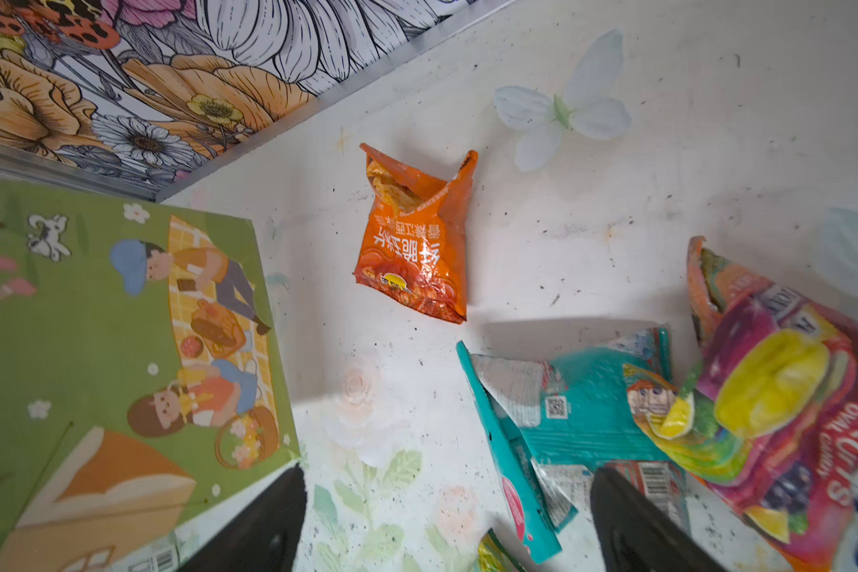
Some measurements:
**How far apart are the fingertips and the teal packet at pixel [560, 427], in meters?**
0.114

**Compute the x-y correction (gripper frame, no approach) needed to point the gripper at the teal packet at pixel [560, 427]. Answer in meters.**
right by 0.067, down by 0.057

